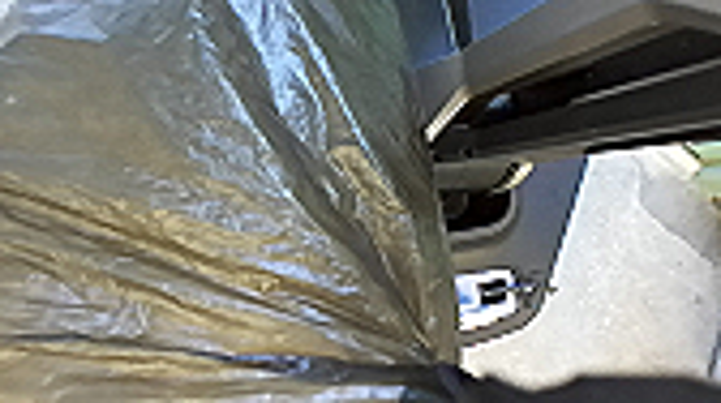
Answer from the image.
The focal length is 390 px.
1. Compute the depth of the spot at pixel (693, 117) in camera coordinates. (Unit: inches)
approx. 6.3 in
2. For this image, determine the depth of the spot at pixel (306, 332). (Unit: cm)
approx. 11.8 cm
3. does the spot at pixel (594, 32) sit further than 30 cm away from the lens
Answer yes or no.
no
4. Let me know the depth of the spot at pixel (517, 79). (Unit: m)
approx. 0.243 m
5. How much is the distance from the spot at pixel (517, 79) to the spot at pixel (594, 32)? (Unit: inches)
approx. 2.3 in
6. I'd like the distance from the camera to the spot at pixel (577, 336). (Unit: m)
approx. 1.121 m
